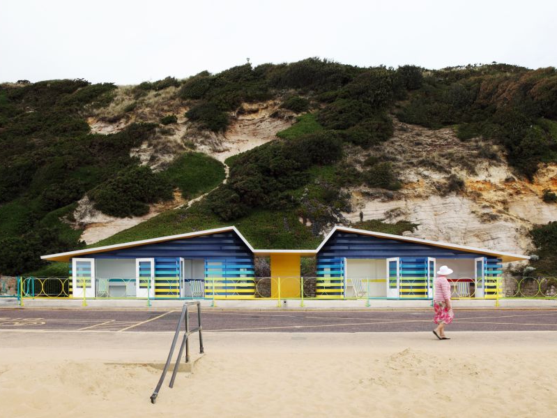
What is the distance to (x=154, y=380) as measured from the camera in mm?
8774

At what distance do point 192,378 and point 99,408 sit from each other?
1.74 metres

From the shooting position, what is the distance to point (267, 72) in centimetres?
6451

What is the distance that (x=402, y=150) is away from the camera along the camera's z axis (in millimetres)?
47824

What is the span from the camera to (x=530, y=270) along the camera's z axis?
35499mm

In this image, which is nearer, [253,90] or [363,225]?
[363,225]

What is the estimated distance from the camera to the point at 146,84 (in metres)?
66.8

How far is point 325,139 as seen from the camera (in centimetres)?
4784

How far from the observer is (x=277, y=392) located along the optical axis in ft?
28.6

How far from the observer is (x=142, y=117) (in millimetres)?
57362

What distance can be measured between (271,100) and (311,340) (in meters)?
48.0

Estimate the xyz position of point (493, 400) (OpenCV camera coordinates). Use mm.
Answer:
(3071, 2733, 8646)

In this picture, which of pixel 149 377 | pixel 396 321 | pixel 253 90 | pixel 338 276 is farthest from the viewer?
pixel 253 90

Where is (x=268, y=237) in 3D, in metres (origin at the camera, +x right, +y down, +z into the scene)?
(-0.69, 1.87, 39.91)

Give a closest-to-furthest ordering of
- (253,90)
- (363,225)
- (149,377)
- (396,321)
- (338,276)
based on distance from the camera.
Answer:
1. (149,377)
2. (396,321)
3. (338,276)
4. (363,225)
5. (253,90)

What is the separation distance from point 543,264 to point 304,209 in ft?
51.3

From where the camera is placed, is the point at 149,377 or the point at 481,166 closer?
the point at 149,377

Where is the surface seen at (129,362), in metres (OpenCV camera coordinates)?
(-2.27, 2.34, 9.29)

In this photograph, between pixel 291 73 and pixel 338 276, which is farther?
pixel 291 73

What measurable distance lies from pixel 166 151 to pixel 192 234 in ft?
90.1

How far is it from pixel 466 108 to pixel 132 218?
30.2 metres

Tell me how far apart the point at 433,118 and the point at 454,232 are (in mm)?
15521

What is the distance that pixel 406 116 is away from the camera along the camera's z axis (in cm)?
5306
